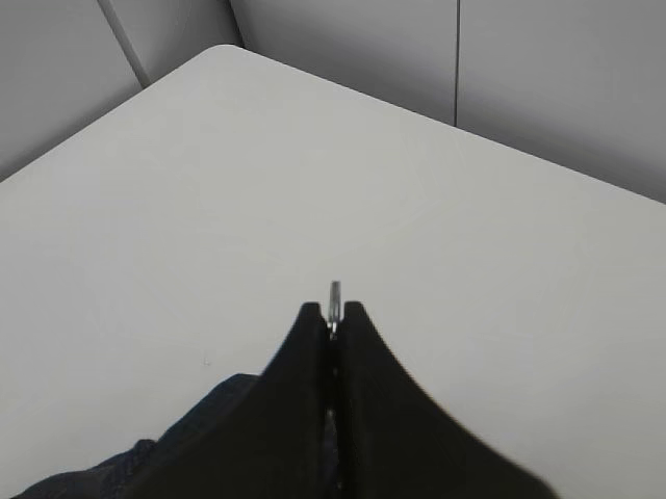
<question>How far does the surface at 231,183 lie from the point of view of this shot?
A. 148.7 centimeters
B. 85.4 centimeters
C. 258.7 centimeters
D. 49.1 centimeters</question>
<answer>D.</answer>
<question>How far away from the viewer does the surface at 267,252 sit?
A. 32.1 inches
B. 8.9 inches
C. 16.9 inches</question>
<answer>C.</answer>
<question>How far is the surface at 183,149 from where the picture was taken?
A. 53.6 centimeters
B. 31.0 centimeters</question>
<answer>A.</answer>
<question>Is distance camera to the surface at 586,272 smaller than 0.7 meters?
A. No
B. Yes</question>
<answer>B.</answer>
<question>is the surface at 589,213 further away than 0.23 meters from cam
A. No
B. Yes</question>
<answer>B.</answer>
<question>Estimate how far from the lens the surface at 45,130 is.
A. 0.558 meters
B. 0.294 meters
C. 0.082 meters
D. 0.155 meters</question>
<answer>A.</answer>
